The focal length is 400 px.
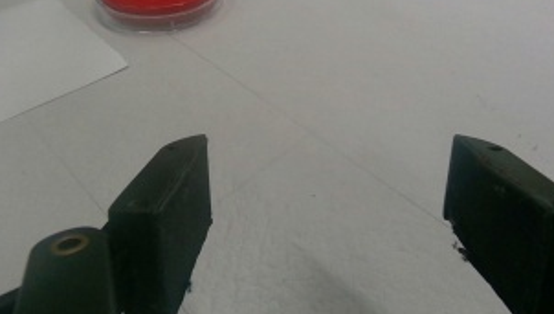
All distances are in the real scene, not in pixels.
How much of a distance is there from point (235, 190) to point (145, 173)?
0.087 meters

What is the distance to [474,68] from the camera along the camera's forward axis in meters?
0.226

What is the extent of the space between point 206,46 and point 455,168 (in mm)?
179

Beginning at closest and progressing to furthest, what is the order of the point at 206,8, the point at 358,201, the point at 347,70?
the point at 358,201, the point at 347,70, the point at 206,8

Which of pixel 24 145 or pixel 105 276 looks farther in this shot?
pixel 24 145

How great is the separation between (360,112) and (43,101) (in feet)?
0.518

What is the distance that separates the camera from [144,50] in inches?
9.09

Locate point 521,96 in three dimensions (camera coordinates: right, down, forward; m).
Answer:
(0.134, -0.033, 0.211)

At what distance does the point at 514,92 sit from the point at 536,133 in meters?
0.031

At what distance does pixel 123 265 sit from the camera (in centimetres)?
7.1

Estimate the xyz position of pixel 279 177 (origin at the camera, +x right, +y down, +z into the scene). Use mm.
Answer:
(1, 8, 172)

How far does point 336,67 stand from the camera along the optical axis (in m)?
0.225

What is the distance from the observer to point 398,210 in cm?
16.2

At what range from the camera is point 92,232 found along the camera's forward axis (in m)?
0.070

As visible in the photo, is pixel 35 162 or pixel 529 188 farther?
pixel 35 162

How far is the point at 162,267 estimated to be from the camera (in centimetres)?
7.1

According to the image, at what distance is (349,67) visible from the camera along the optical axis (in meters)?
0.225

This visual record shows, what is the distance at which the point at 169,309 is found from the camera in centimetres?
7.5

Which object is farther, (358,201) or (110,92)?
(110,92)

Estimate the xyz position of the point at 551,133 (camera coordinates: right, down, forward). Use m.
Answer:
(0.137, -0.012, 0.193)

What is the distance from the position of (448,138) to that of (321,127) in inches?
2.41

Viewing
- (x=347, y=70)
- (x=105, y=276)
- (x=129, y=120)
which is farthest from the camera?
(x=347, y=70)

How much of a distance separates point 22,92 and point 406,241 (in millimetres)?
196
